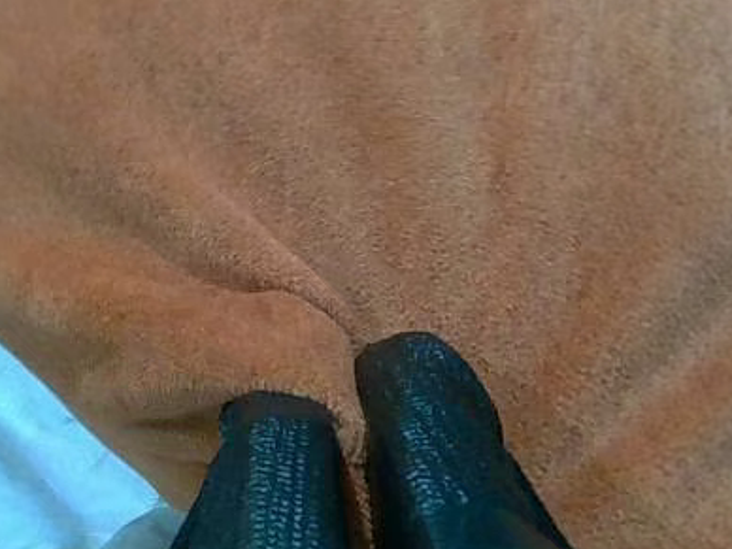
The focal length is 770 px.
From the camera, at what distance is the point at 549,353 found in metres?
0.099

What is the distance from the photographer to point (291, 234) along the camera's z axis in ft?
0.367

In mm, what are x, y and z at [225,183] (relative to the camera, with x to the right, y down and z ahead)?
(-22, -14, 117)

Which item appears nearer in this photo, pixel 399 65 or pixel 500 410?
pixel 500 410

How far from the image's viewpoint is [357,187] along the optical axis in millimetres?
114

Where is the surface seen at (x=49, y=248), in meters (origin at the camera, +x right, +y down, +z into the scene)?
(-0.052, -0.004, 0.122)

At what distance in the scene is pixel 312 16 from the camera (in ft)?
0.416

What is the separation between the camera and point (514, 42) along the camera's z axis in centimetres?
11.9

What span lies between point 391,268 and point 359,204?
1.2 cm

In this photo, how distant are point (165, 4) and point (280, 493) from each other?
10.1cm

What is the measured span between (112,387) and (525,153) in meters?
0.067

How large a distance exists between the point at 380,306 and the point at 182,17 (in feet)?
0.218

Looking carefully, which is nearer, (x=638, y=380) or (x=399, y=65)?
(x=638, y=380)

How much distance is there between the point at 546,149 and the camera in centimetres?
11.2

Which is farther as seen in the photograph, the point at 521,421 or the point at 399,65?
the point at 399,65

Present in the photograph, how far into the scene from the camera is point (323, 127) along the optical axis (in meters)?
0.119

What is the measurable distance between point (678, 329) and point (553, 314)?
15mm

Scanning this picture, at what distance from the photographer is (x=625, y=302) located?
10.1 cm

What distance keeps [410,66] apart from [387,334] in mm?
44

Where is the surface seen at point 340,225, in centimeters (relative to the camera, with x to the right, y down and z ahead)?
(-0.4, -0.7, 11.1)

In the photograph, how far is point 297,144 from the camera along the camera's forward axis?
0.388 feet
